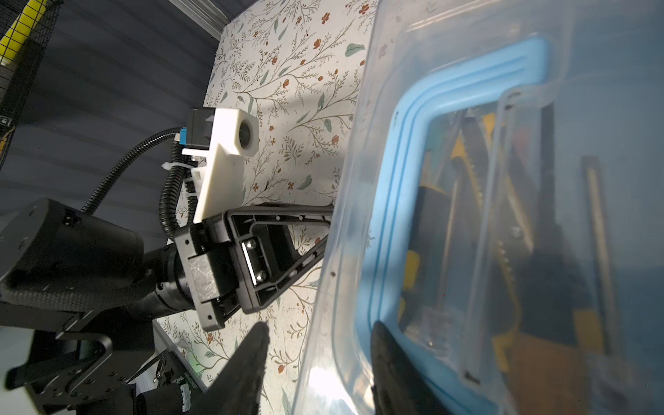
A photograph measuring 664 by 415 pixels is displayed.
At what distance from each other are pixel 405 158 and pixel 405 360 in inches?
2.76

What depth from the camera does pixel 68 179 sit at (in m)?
0.47

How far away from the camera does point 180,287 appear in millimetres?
173

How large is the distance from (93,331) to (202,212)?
0.12 metres

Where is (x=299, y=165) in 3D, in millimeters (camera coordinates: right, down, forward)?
(-30, -49, 330)

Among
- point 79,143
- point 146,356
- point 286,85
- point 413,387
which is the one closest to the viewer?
point 413,387

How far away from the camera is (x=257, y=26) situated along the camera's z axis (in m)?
0.50

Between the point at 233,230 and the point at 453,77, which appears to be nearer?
the point at 453,77

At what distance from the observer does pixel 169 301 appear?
0.18m

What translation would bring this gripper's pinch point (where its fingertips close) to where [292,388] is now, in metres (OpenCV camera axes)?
(-0.030, 0.146, 0.168)

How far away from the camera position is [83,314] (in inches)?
6.35

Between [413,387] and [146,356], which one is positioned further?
[146,356]

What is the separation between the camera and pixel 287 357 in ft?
0.90

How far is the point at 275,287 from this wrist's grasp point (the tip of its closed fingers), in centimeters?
6.9

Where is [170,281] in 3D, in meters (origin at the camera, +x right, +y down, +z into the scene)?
(-0.111, 0.055, 0.173)

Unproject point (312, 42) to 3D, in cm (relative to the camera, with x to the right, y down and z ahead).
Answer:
(-1.2, -23.7, 36.9)

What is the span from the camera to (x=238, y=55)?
53.2 cm

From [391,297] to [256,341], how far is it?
53 millimetres

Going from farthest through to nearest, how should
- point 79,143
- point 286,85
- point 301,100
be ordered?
1. point 79,143
2. point 286,85
3. point 301,100

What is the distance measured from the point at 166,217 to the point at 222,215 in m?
0.04

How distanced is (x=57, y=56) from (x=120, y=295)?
0.57m

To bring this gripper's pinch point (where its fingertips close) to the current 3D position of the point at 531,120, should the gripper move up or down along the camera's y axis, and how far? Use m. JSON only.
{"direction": "up", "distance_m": 0.077}

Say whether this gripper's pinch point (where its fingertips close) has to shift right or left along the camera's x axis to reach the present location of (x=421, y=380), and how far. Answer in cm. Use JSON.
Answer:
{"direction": "right", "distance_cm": 2.9}

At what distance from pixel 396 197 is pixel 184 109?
2.287 ft

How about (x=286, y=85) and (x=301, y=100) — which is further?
(x=286, y=85)

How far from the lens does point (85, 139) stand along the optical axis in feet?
1.59

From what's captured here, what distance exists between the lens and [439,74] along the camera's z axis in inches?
3.94
